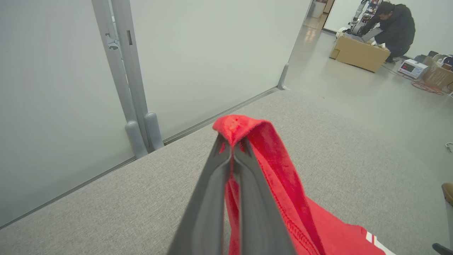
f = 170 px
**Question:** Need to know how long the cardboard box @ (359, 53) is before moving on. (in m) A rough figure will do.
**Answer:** 0.6 metres

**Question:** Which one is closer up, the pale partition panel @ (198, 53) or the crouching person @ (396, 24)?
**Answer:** the pale partition panel

